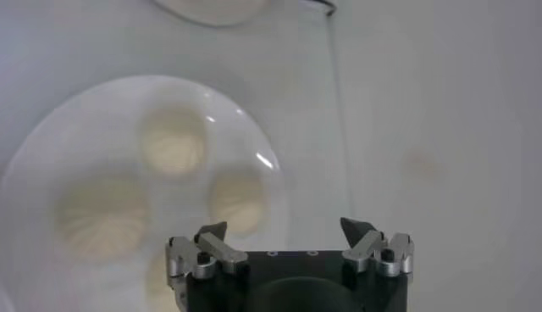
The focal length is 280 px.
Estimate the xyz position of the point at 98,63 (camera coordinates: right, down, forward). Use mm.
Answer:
(-194, -106, 308)

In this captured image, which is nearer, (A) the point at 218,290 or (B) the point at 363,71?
(A) the point at 218,290

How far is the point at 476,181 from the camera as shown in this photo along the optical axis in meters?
0.39

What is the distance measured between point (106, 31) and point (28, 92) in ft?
0.35

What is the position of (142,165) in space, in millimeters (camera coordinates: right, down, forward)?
(-149, 7, 317)

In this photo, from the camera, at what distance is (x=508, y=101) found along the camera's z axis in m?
0.37

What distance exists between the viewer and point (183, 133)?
0.35 m

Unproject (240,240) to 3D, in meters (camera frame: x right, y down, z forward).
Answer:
(-0.046, 0.109, 0.377)

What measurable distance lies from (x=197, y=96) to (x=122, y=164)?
0.13m

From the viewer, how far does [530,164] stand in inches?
13.76

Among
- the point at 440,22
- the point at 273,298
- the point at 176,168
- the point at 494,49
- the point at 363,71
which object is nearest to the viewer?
the point at 273,298

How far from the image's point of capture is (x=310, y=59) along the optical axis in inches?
21.04

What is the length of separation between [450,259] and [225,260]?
403mm

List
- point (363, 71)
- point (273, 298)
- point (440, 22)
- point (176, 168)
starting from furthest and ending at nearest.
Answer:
point (363, 71) → point (440, 22) → point (176, 168) → point (273, 298)

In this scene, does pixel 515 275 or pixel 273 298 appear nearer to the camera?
pixel 273 298

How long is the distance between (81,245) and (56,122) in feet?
0.40

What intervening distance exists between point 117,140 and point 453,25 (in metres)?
0.50

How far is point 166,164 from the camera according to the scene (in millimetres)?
334

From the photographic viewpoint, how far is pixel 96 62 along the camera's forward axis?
30.7cm

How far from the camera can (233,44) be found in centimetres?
42.7

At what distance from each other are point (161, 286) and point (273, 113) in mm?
288

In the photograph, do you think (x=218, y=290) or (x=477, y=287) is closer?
(x=218, y=290)

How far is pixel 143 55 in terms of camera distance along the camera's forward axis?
34.0 cm
